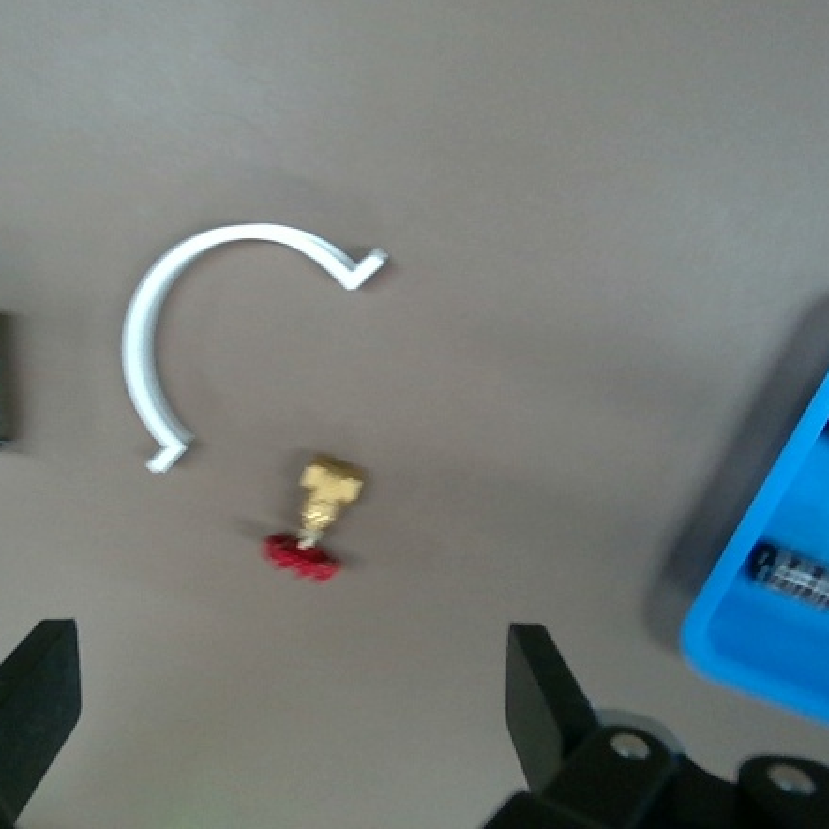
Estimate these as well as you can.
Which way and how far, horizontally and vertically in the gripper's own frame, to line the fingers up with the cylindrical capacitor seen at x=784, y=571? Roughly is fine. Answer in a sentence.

Aligning the claw with the cylindrical capacitor seen at x=784, y=571 in the gripper's own frame takes 29 centimeters to the right and 8 centimeters down.

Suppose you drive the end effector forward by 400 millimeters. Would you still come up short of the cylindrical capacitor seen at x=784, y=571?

no

